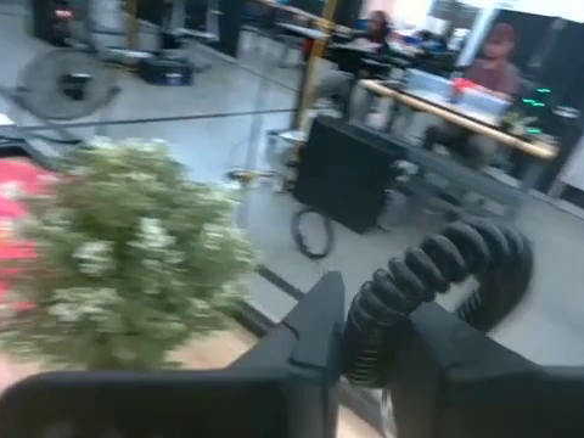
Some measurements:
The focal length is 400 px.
Operator: Tell me if the spot at pixel (549, 141) is farther away than the spot at pixel (544, 57).
A. No
B. Yes
Robot: A. No
Operator: So how far away from us is the spot at pixel (389, 96) in this picture?
A. 2.54 metres
B. 4.61 metres
Robot: A. 2.54 metres
Operator: Give an estimate of the distance between the spot at pixel (330, 162) and the spot at pixel (498, 94).
A. 0.59 metres
B. 1.21 metres
Robot: B. 1.21 metres
Operator: Less than 1 metre between the lens and the spot at pixel (498, 94)?
A. No
B. Yes
Robot: A. No
Operator: Checking: how far is the spot at pixel (572, 21) from the spot at pixel (372, 170)?
A. 1.45 metres
B. 6.63 metres
C. 3.10 metres
D. 14.17 metres
Robot: C. 3.10 metres
Operator: Distance of the spot at pixel (389, 96) relative to the spot at pixel (549, 141)?
A. 1.03 metres
B. 1.69 metres
Robot: A. 1.03 metres
